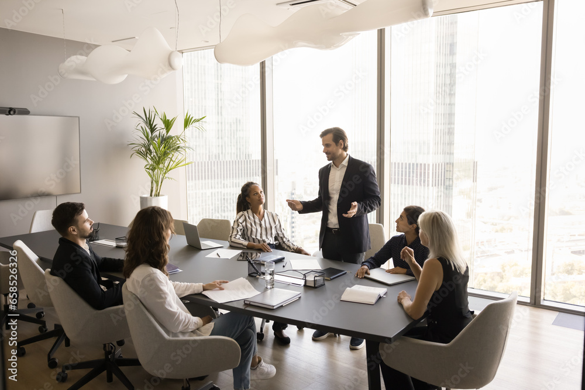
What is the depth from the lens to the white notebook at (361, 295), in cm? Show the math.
Opposite edges: (343, 292), (383, 296)
Real size parallel to the image plane: about 23.5 cm
Size in the image = sqrt((383 - 343)^2 + (296 - 292)^2) = 40 px
Focal length: about 450 px
Depth = focal length * real size / size in the image = 450 * 23.5 / 40 = 264.4 cm
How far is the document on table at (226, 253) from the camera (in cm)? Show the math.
Opposite edges: (205, 256), (241, 250)
Real size parallel to the image plane: about 30.4 cm
Size in the image = sqrt((241 - 205)^2 + (256 - 250)^2) = 36 px
Depth = focal length * real size / size in the image = 450 * 30.4 / 36 = 380.0 cm
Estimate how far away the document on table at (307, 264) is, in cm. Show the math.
Opposite edges: (290, 264), (319, 264)
Real size parallel to the image plane: about 21.3 cm
Size in the image = 319 - 290 = 29 px
Depth = focal length * real size / size in the image = 450 * 21.3 / 29 = 330.5 cm
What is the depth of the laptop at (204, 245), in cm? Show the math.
Opposite edges: (183, 222), (218, 247)
Real size parallel to the image plane: about 37.8 cm
Size in the image = sqrt((218 - 183)^2 + (247 - 222)^2) = 43 px
Depth = focal length * real size / size in the image = 450 * 37.8 / 43 = 395.6 cm
